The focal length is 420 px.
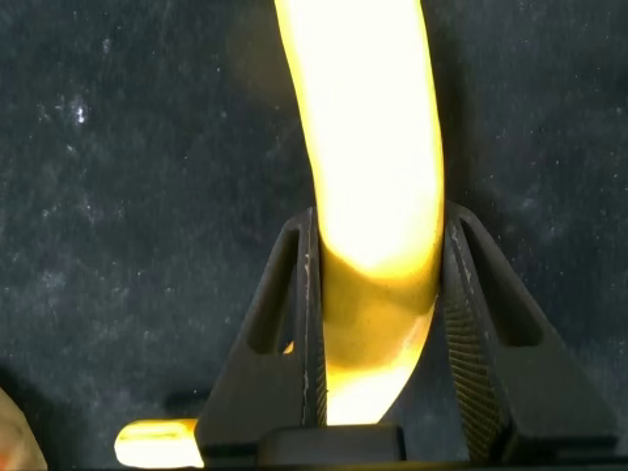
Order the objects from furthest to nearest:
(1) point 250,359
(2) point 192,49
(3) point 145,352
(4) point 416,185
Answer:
1. (3) point 145,352
2. (2) point 192,49
3. (4) point 416,185
4. (1) point 250,359

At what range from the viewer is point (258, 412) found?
0.223 ft

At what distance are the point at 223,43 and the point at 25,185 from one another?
76 mm

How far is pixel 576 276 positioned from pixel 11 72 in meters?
0.182

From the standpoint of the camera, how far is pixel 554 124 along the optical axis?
0.388 ft

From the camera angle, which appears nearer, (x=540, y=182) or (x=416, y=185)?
(x=416, y=185)

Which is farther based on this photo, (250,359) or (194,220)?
(194,220)

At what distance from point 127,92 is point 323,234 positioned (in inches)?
2.88

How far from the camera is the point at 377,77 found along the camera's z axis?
0.298ft

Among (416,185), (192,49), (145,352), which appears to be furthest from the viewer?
(145,352)

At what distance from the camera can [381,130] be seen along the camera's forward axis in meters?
0.094

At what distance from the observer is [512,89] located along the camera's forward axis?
0.383 feet

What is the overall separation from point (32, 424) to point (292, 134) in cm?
14.3

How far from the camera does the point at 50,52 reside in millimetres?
125

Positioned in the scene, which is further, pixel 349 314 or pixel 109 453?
pixel 109 453

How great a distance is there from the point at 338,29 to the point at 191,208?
0.235 ft

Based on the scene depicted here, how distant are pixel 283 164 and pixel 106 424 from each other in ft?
0.379

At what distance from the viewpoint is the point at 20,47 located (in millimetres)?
125

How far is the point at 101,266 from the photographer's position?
0.141 meters

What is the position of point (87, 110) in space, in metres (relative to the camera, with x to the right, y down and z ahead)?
(-0.067, -0.037, 0.128)

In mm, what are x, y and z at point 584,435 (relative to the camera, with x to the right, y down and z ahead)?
(41, 30, 60)

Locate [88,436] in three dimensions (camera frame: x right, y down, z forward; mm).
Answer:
(-82, 74, 160)

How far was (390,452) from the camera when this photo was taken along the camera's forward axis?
5.9 centimetres
